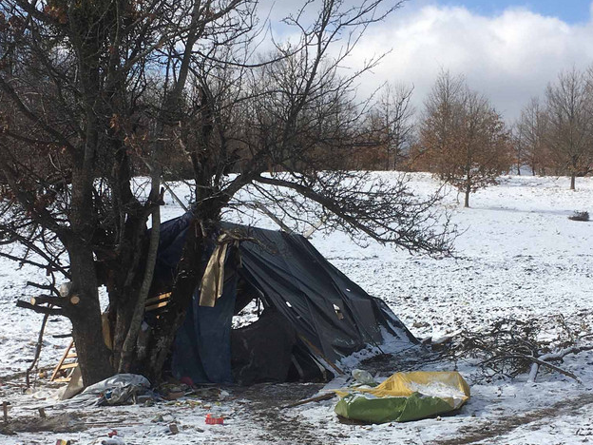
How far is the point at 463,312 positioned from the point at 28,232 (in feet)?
27.9

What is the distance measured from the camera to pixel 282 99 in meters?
7.57

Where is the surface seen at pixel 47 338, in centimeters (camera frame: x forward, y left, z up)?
(1176, 438, -204)

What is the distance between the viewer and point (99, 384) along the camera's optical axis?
7613mm

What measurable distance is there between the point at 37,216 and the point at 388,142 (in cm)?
413

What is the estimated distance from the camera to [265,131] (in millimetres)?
7494

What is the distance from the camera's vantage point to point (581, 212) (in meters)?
33.6

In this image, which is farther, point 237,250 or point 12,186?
point 237,250

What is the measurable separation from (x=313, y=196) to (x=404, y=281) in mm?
9951

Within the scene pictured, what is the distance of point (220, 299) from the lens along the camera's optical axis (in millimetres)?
9057

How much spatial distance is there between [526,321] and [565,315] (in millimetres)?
1135

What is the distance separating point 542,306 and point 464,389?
7009 mm

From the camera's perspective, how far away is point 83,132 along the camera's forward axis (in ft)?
23.0

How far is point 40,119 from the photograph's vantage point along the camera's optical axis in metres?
7.18

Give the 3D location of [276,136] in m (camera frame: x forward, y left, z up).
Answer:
(7.51, 0.23, 0.95)

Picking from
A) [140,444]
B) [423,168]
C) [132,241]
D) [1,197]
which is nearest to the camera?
[140,444]

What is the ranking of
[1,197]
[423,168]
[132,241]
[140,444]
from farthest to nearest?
[423,168] → [132,241] → [1,197] → [140,444]

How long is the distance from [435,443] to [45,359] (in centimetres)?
695

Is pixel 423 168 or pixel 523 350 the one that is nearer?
pixel 523 350

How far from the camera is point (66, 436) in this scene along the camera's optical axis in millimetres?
5962

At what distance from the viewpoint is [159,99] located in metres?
8.07

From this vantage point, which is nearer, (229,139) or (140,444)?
(140,444)

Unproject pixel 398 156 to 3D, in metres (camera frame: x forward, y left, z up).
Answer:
(9.58, -1.42, 0.92)
